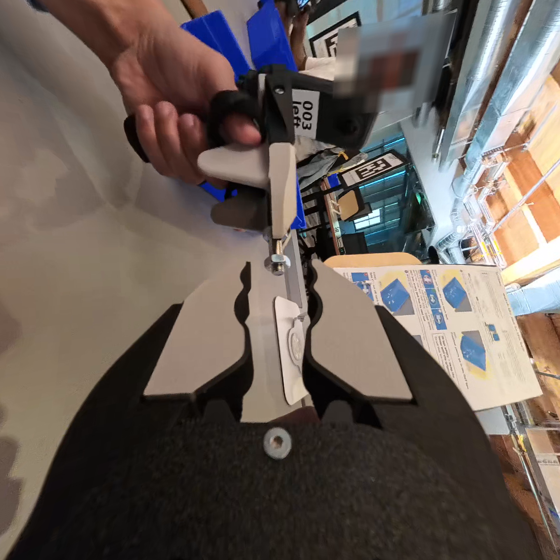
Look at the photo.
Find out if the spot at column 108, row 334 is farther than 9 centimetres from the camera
yes
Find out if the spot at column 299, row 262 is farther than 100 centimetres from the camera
no
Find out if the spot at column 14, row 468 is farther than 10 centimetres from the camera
yes
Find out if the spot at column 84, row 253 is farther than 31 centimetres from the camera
no
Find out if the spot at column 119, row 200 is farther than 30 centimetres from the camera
no
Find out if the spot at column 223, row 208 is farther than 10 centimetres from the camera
yes
